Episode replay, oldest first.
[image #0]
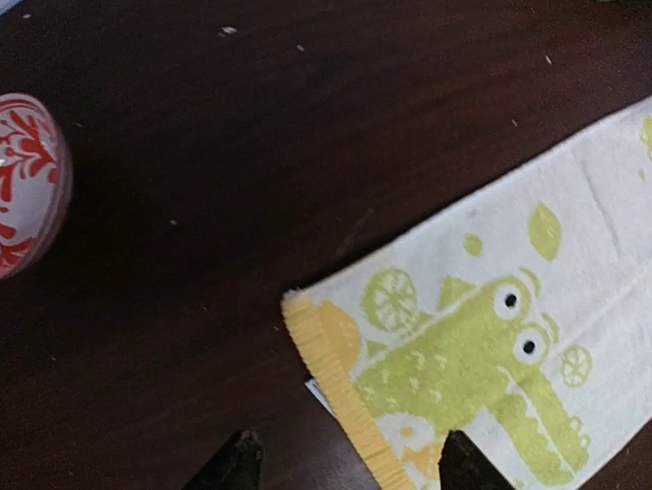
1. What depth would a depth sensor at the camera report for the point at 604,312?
22.9 centimeters
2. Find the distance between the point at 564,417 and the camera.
22.0 centimeters
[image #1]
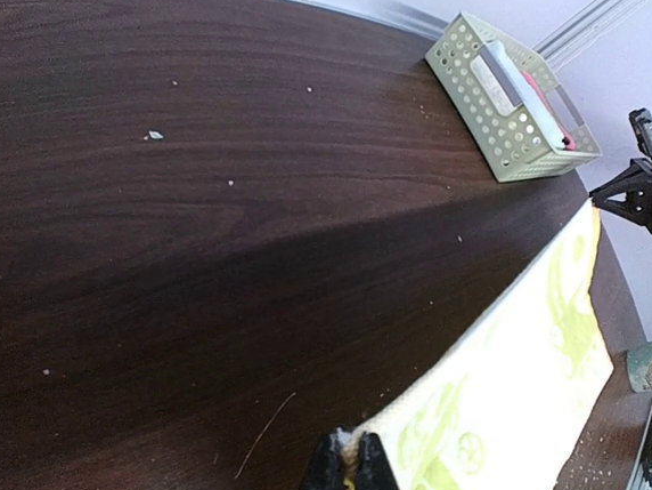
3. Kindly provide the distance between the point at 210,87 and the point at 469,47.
30.5 centimeters
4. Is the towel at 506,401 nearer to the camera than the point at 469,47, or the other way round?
the towel at 506,401
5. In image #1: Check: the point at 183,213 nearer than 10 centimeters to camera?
no
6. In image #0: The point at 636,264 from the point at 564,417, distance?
13.4 centimeters
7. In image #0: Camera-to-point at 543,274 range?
23.0 centimeters
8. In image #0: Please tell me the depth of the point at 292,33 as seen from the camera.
24.3 centimeters
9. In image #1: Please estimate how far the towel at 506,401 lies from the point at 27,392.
31.9 centimeters
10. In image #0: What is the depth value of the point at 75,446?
20.4 centimeters
